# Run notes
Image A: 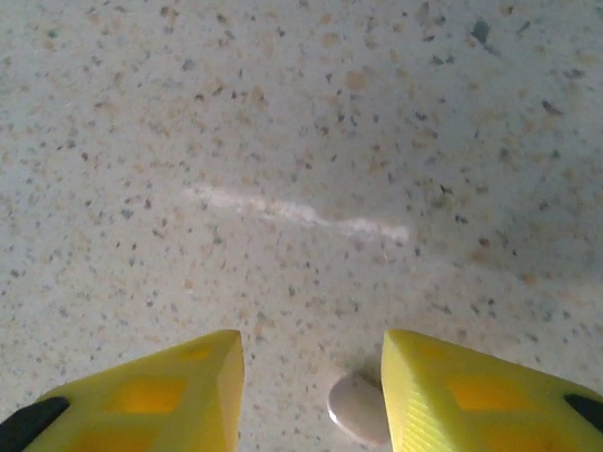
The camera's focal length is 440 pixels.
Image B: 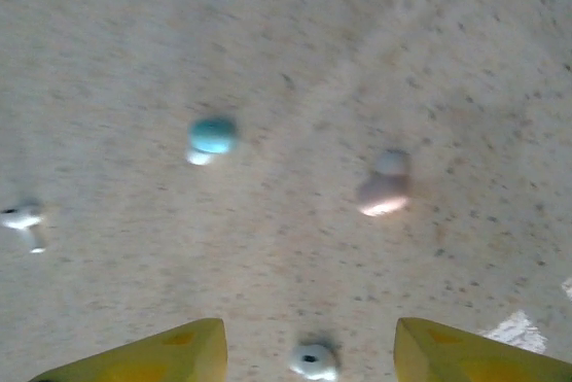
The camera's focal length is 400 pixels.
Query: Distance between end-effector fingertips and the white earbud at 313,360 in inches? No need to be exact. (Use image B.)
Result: 4 in
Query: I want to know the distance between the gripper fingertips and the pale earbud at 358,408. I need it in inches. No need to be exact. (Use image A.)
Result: 2 in
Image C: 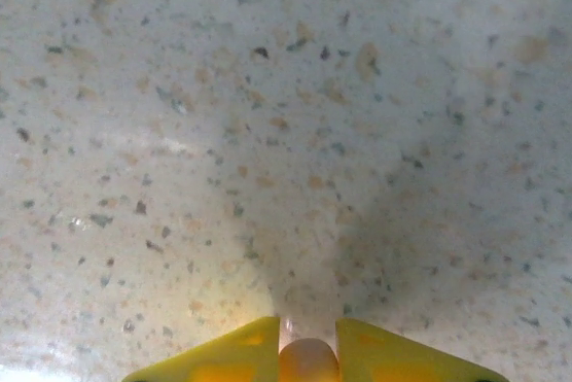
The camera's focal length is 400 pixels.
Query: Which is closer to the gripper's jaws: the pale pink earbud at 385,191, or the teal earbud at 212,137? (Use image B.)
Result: The pale pink earbud
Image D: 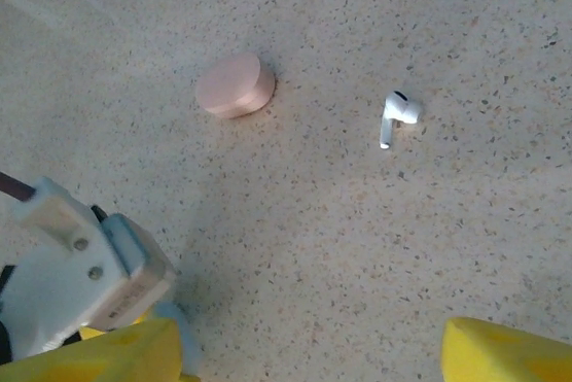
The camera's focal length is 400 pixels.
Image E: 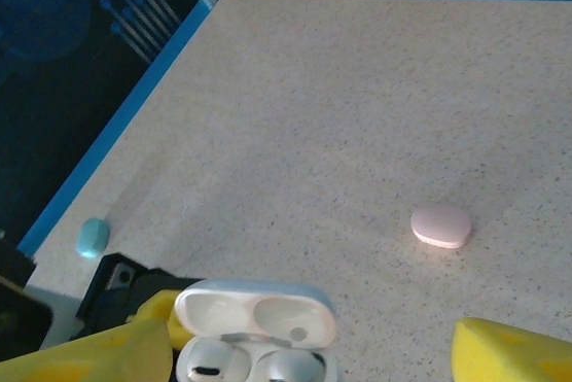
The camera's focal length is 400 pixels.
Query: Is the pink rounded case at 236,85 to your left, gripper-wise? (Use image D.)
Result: Yep
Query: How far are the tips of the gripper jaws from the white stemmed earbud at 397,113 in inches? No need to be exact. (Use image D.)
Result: 6 in
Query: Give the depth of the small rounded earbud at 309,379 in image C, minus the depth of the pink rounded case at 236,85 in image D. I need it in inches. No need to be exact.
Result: -8 in
